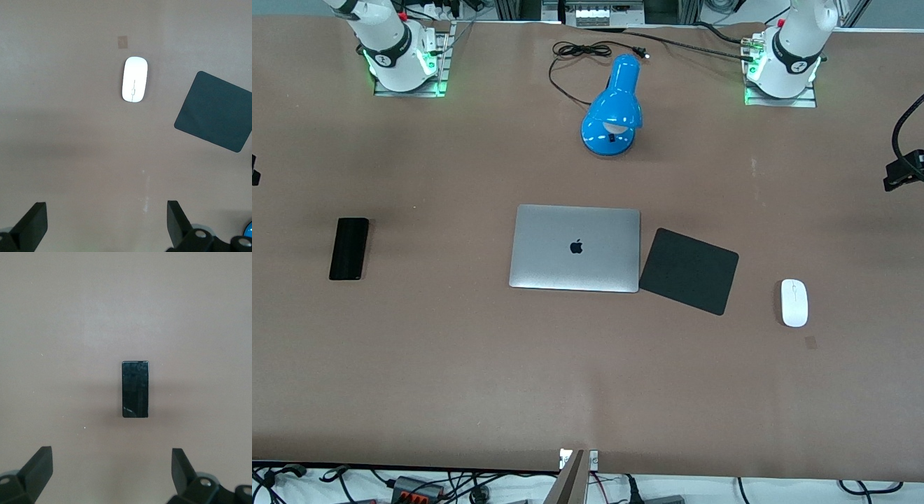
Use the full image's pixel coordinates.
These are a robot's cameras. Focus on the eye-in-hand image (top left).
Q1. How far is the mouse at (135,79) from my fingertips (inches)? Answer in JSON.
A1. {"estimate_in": 15.4}

